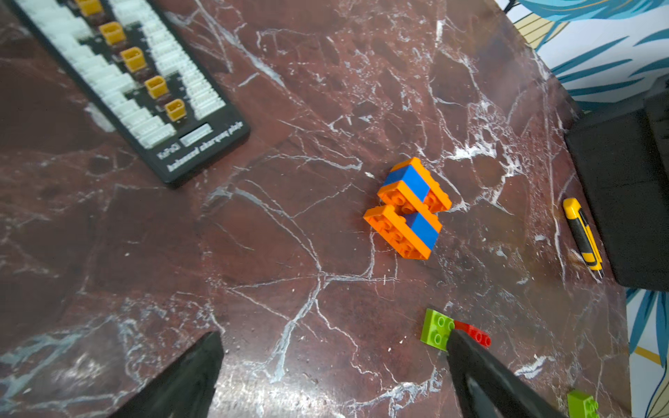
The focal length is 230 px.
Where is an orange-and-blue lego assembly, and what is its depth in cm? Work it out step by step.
Location: (405, 221)
Edges: (391, 245), (431, 176)
Span in the image = sqrt((431 - 391)**2 + (245 - 176)**2) = 80 px
Physical span ~ 7.5 cm
Distance = focal length * physical span / span in the image = 230 * 7.5 / 80 = 21.6 cm
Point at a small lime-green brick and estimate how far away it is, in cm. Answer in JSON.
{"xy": [437, 325], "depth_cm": 23.9}
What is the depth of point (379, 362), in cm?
21.7
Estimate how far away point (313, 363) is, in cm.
19.0
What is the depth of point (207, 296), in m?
0.163
